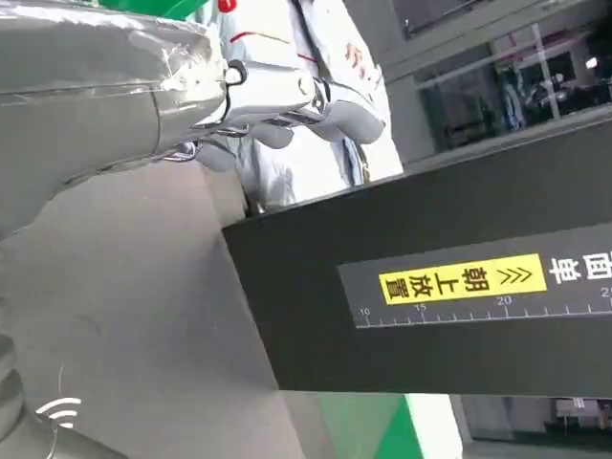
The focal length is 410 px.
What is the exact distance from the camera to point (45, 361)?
195 millimetres

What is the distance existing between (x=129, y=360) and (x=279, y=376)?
0.14 metres

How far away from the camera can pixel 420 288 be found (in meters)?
0.26

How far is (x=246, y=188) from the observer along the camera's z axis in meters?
0.36

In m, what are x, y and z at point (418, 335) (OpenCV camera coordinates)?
(0.071, 0.067, 0.263)

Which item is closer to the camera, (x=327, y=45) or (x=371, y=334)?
(x=371, y=334)

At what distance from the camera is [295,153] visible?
14.81 inches

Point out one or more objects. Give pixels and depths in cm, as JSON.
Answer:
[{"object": "black tower", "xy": [486, 287], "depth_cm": 23.6}]

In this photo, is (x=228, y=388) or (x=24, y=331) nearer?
(x=24, y=331)

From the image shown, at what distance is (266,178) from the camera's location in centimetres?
35.5

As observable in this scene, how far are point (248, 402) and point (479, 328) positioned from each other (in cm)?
17.4

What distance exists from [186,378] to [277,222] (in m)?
0.12

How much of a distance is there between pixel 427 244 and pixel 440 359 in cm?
7.6

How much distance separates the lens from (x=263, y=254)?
0.31 meters

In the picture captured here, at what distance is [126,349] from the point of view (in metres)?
0.23

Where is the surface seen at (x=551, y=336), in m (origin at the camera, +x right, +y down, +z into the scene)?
(0.133, 0.058, 0.227)

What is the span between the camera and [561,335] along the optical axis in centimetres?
22.4

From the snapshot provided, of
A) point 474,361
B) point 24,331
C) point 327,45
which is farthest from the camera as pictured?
point 327,45
